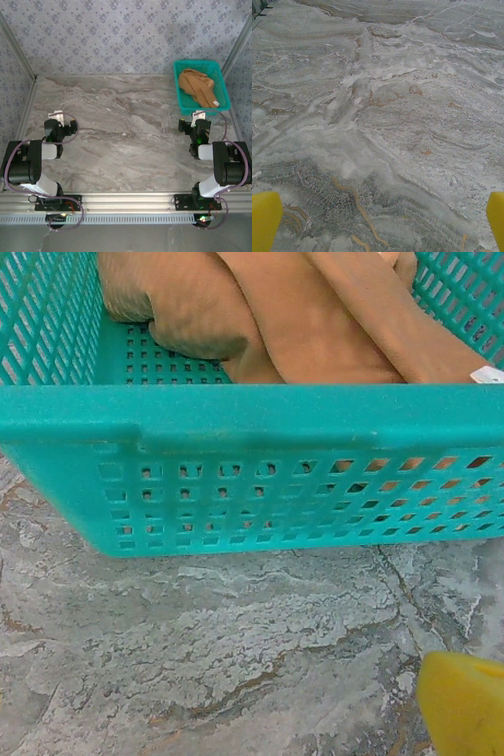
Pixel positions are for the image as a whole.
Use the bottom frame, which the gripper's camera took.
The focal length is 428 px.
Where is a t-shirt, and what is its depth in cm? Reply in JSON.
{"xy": [290, 312], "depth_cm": 21.5}
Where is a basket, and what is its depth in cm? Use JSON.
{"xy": [213, 417], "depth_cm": 7.9}
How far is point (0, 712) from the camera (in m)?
0.142
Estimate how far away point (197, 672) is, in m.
0.154
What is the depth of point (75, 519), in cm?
13.9
